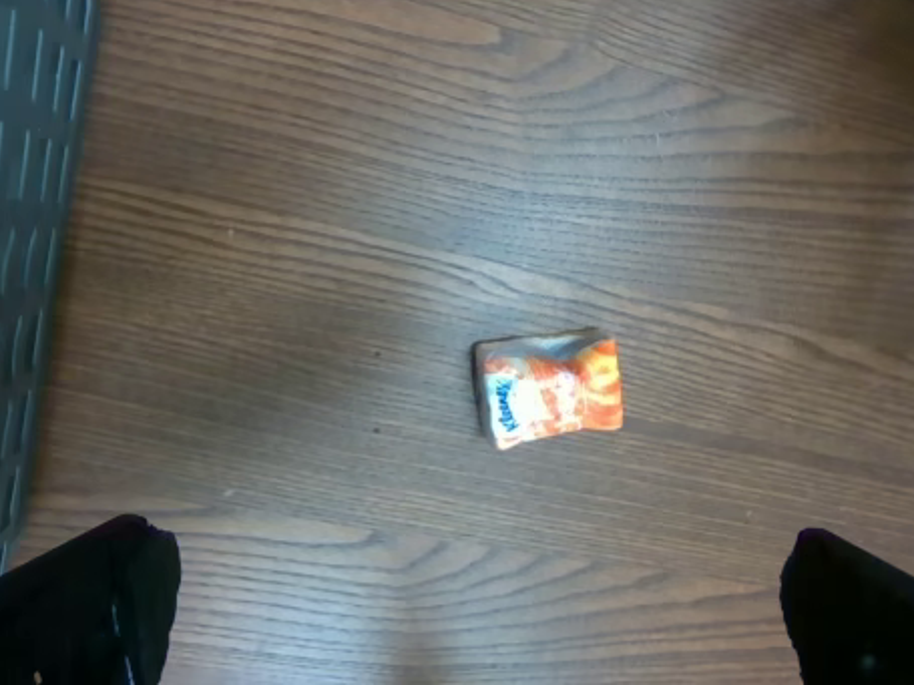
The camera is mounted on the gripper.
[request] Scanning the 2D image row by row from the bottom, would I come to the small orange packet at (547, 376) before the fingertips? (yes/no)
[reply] No.
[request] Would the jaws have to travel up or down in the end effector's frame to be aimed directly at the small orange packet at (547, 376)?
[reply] Move the gripper down.
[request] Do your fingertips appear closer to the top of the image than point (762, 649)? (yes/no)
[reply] Yes.
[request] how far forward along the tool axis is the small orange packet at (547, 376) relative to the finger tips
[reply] That'd be 224 mm.
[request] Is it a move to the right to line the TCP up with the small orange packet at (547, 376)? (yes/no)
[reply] yes
